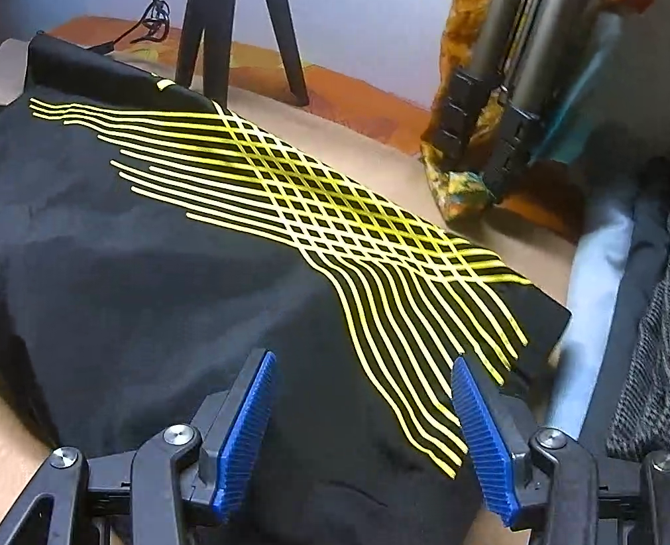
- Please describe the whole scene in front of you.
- My gripper's two blue-padded fingers are open above a dark cloth printed with wavy yellow lines that cross into a lattice. Behind it are dark legs of a stand, a black cable and orange patterned fabric near a pale wall. On the right there are dark upright tubes, a colorful patterned cloth, and light blue, dark and grey textured fabrics.
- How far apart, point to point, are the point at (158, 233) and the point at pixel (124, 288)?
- ~4.1 centimeters.
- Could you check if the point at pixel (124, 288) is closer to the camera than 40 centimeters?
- Yep.
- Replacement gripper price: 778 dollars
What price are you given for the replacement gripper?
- 778 dollars
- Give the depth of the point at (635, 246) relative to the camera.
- ~19.8 centimeters.
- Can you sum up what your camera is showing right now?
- A black piece of fabric with a crisscrossing pattern of yellow lines lies spread out in front of my open gripper, with other cloth and some dark equipment around it.
